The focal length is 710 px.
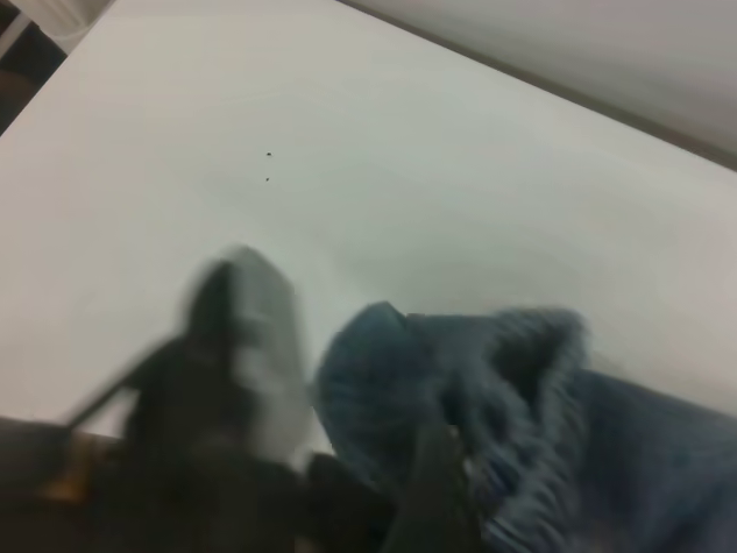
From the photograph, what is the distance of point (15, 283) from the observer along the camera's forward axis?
714mm

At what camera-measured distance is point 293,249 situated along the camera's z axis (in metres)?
0.563

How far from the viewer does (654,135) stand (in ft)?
1.619

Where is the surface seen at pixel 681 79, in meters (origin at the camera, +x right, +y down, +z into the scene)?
(0.201, -0.126, 0.461)

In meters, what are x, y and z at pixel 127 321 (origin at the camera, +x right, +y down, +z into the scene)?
(-0.211, 0.040, 0.621)

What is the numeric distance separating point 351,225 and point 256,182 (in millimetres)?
114

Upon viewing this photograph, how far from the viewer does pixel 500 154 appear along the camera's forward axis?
1.693 ft

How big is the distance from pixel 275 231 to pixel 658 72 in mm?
304

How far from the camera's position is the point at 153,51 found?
0.753 meters

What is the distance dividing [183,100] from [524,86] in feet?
1.130

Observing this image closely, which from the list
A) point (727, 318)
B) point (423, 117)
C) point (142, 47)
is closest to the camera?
point (727, 318)

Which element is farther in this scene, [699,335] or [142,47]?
[142,47]

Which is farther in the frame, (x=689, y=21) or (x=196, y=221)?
(x=196, y=221)

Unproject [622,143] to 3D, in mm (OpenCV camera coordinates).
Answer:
(170, -89, 480)

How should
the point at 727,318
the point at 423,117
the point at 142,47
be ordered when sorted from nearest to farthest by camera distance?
the point at 727,318 → the point at 423,117 → the point at 142,47

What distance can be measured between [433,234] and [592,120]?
0.438 feet

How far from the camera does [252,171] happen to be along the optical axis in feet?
2.032

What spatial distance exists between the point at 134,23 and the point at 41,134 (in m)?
0.160

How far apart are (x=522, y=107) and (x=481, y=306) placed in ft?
0.519

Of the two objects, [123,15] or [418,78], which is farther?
[123,15]

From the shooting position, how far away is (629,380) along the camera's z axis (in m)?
0.410

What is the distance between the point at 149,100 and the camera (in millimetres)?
725

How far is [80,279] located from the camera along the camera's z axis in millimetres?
674
